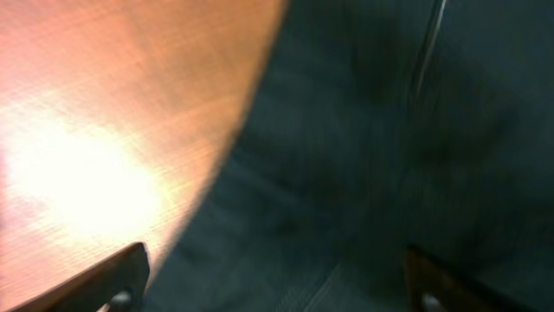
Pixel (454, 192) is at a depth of 7.9in.
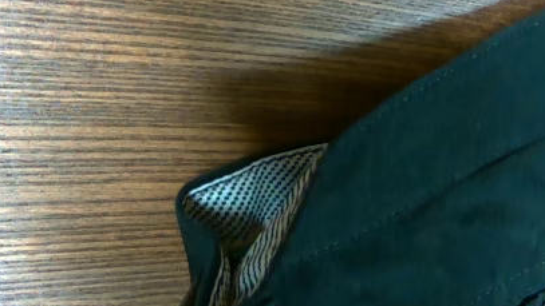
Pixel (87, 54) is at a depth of 3.5in.
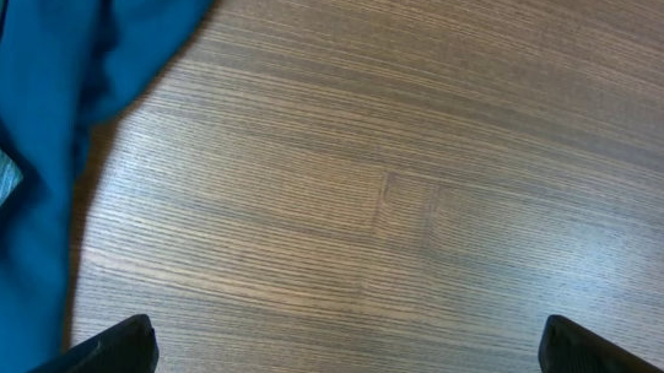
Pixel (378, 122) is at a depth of 10.3in.
